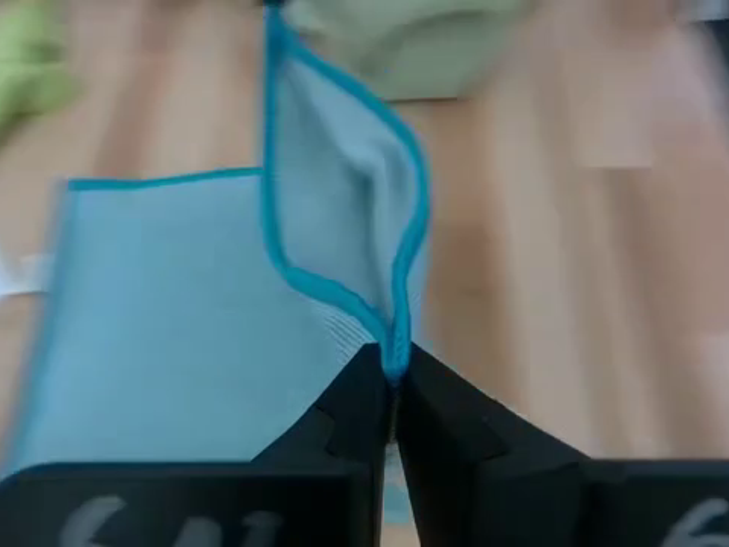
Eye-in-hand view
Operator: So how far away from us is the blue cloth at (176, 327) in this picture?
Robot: about 26.1 cm
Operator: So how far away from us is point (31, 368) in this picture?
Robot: about 25.4 cm
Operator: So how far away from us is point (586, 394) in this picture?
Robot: about 23.3 cm
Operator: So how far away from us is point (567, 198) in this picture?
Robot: about 28.6 cm
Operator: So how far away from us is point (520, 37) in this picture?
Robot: about 35.3 cm
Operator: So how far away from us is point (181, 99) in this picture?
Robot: about 34.5 cm
